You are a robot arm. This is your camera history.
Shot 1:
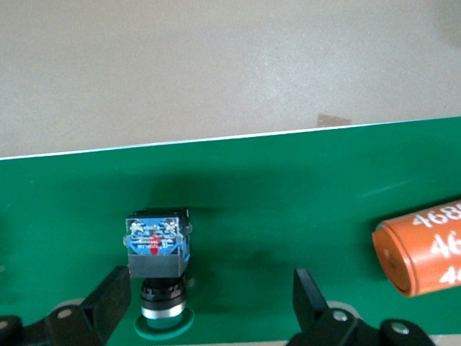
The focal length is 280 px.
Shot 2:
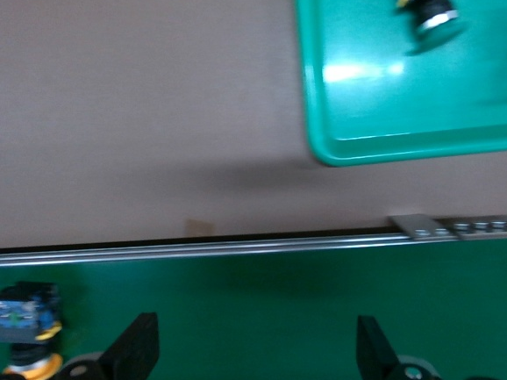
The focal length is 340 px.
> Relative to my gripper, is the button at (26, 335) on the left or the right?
left
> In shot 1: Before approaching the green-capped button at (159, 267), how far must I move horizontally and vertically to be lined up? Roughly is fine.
left 3 cm, then up 0 cm
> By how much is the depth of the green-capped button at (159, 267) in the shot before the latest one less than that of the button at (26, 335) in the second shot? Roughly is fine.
11 cm
